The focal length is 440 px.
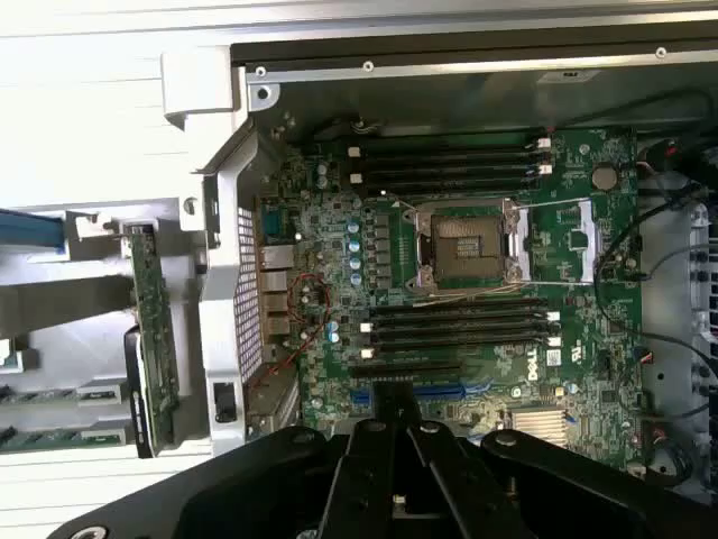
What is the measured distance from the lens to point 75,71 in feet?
1.210

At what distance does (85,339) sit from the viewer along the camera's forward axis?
14.62 inches

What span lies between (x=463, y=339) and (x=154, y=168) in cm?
29.6

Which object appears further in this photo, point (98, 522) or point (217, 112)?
point (217, 112)

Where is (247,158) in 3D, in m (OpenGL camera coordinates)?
(-0.056, 0.058, -0.221)

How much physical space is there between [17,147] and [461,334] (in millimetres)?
406

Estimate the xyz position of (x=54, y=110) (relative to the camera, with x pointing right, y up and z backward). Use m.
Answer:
(-0.258, 0.139, -0.370)

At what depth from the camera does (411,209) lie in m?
0.356

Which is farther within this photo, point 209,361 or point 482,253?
point 482,253

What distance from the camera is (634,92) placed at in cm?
27.5

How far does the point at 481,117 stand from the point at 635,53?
0.115 m

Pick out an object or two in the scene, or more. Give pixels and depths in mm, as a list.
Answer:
- motherboard (470,257): 357 mm

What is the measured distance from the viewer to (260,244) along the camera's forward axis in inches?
12.93

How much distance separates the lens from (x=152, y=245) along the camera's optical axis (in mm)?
325

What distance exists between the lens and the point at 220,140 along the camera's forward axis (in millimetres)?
208

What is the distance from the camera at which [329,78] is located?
0.669ft

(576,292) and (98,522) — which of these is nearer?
(98,522)

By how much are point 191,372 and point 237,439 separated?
186 mm
